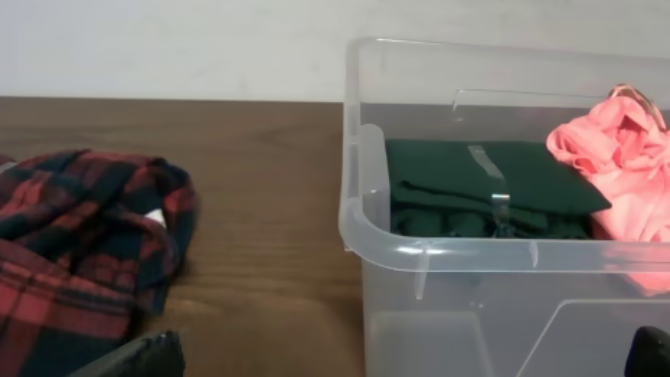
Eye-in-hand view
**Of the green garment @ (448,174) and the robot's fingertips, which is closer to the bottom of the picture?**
the robot's fingertips

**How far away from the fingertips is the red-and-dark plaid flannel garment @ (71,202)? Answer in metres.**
0.285

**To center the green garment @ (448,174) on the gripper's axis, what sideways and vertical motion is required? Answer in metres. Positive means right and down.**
(0.039, 0.074)

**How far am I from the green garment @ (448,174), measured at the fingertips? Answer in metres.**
0.265

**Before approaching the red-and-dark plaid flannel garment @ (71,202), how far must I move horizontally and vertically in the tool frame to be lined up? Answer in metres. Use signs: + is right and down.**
(-0.205, 0.064)

